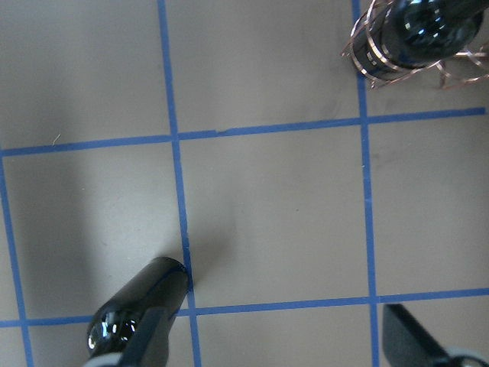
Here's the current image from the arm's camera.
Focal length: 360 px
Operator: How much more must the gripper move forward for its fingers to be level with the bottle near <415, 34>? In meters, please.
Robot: 0.145 m
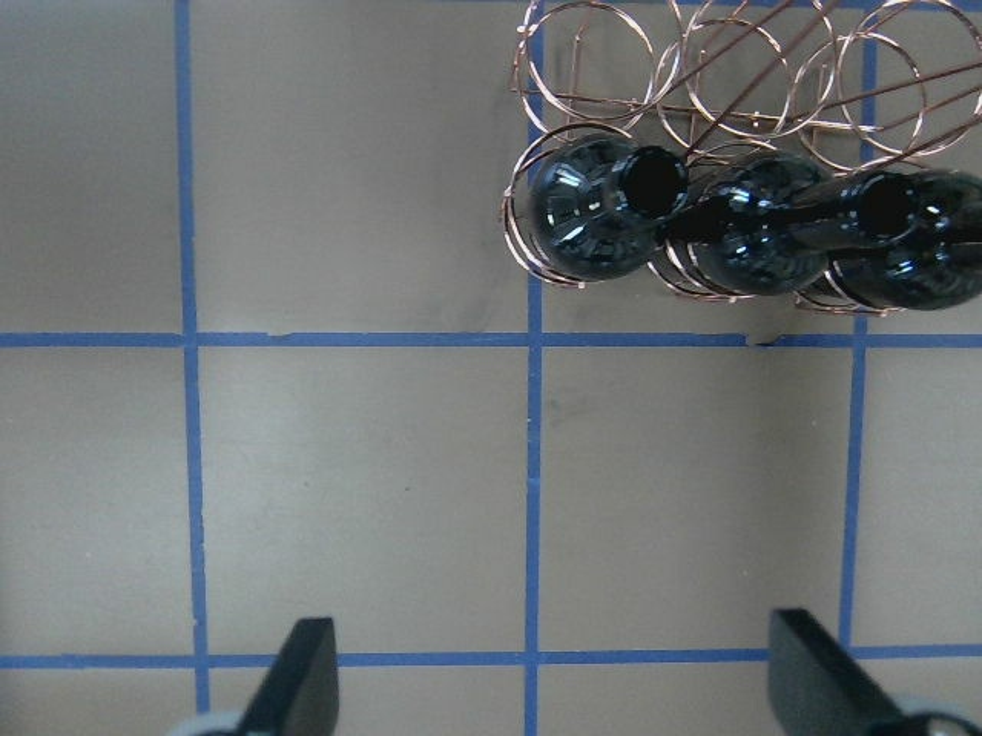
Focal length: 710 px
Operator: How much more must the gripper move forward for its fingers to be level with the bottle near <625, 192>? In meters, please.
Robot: 0.105 m
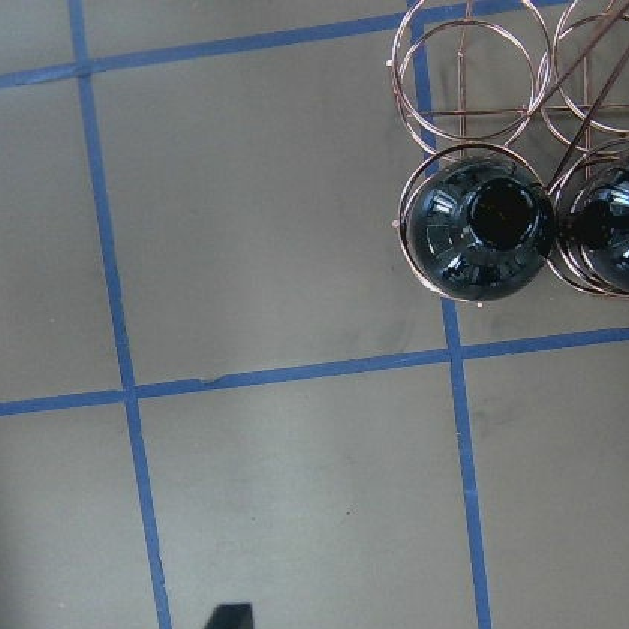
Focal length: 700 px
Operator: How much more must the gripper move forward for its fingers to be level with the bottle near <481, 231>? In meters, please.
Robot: 0.099 m
